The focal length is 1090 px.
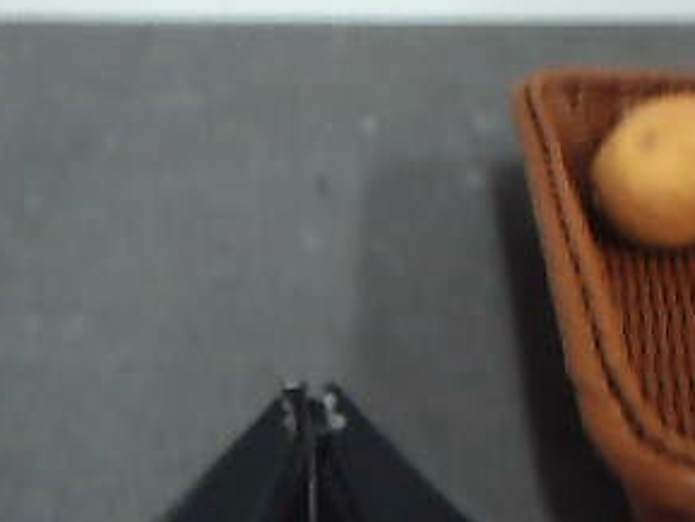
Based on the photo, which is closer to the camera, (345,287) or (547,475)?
(547,475)

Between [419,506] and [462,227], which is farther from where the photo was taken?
[462,227]

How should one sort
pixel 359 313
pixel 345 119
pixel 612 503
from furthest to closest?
pixel 345 119, pixel 359 313, pixel 612 503

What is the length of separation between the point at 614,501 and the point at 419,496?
240 millimetres

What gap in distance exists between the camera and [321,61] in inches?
25.76

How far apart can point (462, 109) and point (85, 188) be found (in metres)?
0.212

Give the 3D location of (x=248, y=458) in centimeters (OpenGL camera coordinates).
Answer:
(-1.0, -2.0, -10.9)

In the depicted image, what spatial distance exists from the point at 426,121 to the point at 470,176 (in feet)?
0.232

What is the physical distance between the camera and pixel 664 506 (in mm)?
260

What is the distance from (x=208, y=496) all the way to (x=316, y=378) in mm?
273

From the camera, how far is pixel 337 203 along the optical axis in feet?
1.595

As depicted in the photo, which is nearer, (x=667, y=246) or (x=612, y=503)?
(x=612, y=503)

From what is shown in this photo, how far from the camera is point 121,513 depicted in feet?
1.033

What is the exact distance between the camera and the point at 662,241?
0.431 m

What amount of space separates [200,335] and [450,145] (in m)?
0.202

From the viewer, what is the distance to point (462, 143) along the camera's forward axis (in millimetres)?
547

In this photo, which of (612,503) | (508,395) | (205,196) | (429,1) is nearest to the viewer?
(612,503)

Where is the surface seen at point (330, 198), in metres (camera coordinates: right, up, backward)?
(-0.008, 0.028, -0.488)

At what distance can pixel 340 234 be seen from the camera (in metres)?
0.460

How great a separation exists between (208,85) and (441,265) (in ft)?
0.761

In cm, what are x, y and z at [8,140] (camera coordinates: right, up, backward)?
(-16.8, 6.0, -53.3)

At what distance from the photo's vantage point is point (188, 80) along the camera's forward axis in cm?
62.0

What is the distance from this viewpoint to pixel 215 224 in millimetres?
464
